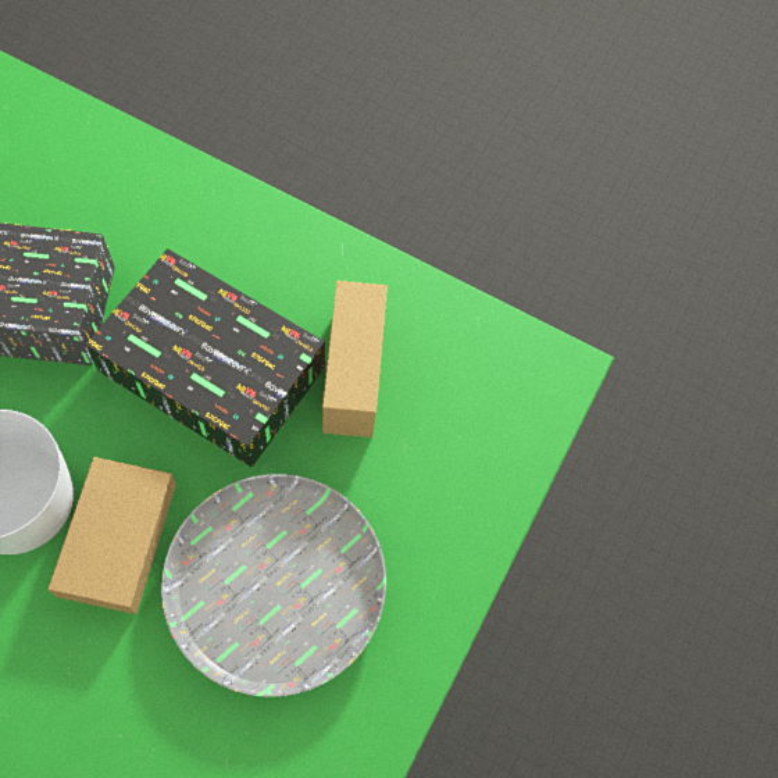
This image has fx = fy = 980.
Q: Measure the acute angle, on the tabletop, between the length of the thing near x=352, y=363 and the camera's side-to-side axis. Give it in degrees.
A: 86°
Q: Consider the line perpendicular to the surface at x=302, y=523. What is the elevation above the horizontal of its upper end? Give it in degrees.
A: 90°
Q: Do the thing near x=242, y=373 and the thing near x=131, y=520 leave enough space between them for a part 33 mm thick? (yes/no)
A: Yes
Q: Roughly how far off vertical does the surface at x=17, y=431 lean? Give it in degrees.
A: 5°
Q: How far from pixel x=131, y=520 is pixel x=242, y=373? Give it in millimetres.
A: 194 mm
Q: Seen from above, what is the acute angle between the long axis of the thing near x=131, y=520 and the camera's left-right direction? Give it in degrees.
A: 79°
